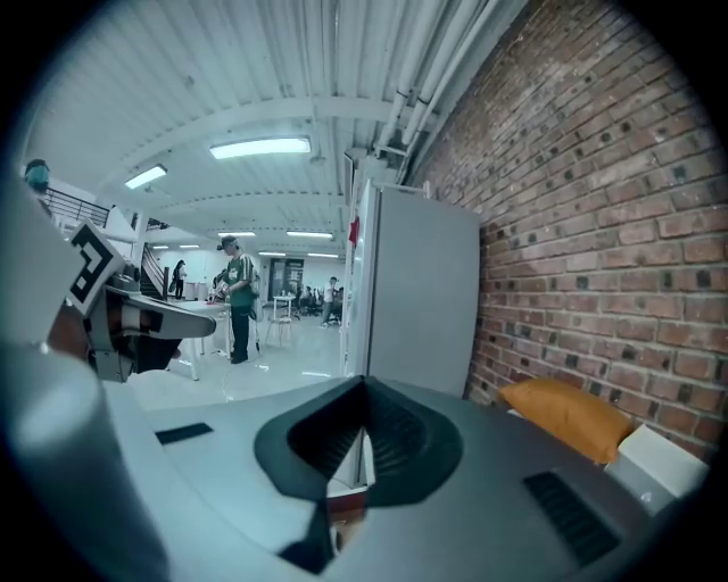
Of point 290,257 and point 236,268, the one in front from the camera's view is point 236,268.
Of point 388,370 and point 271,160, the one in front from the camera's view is point 388,370.
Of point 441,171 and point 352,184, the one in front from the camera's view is point 441,171.
